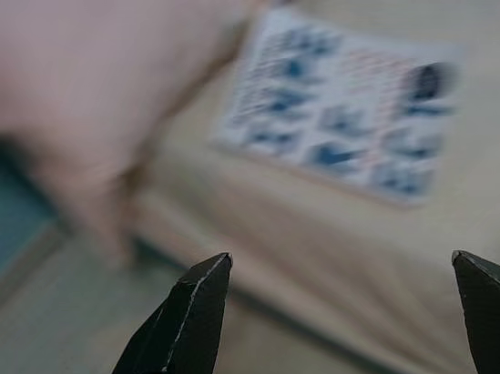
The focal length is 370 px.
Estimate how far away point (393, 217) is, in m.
0.331
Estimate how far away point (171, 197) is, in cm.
40.9
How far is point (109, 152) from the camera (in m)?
0.290
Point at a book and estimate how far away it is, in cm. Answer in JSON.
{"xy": [341, 113], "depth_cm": 35.5}
